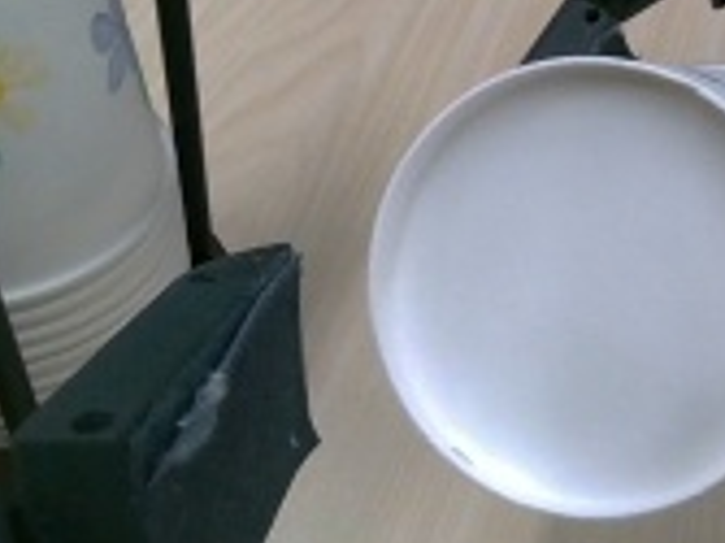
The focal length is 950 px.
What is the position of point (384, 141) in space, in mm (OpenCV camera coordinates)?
(8, -43, 317)

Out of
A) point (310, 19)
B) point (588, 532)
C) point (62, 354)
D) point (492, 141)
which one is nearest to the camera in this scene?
point (492, 141)

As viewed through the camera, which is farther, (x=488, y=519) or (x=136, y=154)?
(x=488, y=519)

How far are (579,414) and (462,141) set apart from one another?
1.38 inches

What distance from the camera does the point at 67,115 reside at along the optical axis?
6.82 inches

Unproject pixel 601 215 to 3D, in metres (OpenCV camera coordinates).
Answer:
(0.027, -0.006, 0.105)

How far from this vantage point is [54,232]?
185 millimetres

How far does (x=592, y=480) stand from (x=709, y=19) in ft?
1.075

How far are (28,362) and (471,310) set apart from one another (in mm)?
117

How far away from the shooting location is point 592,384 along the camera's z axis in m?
0.108

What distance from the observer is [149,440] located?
72 millimetres

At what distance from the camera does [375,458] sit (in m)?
0.240

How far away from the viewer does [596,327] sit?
107 mm

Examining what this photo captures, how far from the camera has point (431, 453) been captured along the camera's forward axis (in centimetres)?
24.2

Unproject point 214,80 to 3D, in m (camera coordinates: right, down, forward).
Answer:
(-0.048, -0.065, 0.331)

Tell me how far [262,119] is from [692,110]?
234mm

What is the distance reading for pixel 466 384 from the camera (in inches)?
4.50

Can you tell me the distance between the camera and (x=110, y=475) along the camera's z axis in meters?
0.069

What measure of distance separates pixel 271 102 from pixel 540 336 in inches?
9.08

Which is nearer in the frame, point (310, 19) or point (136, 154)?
point (136, 154)

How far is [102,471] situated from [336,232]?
0.729ft

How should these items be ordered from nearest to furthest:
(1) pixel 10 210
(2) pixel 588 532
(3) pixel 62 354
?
(1) pixel 10 210, (3) pixel 62 354, (2) pixel 588 532

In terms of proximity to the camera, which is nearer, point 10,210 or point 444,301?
point 444,301
